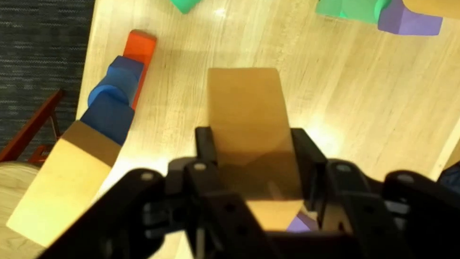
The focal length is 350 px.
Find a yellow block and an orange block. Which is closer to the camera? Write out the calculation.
Yellow block: at (76, 168), depth: about 21.3 cm
Orange block: at (141, 42), depth: about 45.4 cm
Depths: 21.3 < 45.4
Answer: yellow block
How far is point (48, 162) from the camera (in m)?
0.21
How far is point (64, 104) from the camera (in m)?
1.51
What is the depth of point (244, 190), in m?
0.14
